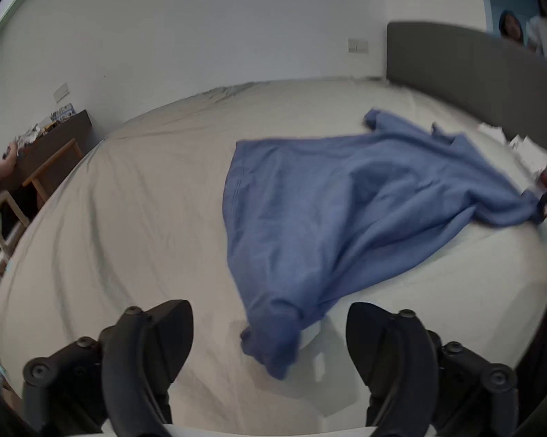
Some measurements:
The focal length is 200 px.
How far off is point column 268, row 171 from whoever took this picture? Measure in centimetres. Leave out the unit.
27.8
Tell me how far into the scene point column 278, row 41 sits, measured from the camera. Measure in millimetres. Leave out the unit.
877
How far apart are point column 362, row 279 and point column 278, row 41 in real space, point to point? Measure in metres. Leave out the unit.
1.351
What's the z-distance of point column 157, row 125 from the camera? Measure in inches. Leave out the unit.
24.7
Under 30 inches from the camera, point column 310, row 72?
no
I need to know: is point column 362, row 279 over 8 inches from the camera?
no
